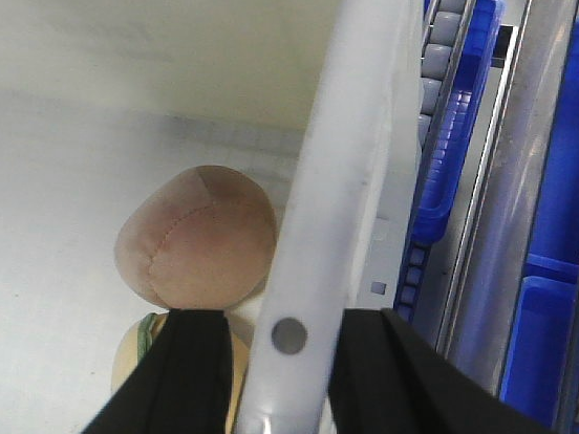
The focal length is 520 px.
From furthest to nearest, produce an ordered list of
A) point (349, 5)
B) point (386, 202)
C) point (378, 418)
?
point (386, 202)
point (349, 5)
point (378, 418)

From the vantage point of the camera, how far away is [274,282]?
3.84 inches

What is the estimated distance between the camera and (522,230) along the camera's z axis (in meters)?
0.350

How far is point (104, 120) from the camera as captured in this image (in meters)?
0.391

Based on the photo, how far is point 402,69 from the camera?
0.135 m

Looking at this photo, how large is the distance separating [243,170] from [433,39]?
0.201m

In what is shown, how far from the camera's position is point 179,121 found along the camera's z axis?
37.7 cm

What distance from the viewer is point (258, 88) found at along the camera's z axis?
305mm

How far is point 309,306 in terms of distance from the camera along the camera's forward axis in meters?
0.095

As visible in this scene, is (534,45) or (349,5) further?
(534,45)

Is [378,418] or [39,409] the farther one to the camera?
[39,409]

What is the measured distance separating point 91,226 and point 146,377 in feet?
0.990

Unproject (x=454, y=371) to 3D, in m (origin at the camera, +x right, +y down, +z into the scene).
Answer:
(0.028, 0.026, 0.089)

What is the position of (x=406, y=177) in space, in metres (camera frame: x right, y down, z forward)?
(0.058, -0.019, 0.256)

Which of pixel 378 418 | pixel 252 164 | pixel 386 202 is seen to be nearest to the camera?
pixel 378 418

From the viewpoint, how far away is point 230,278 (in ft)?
0.901

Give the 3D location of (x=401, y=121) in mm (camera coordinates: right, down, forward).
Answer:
(40, -34, 184)

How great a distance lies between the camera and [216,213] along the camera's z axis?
10.60 inches

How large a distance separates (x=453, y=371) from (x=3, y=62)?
0.379 meters

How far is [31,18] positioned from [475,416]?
30.8 centimetres

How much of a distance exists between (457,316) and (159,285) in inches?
7.59

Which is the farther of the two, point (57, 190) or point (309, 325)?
point (57, 190)

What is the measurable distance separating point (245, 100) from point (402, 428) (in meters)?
0.268
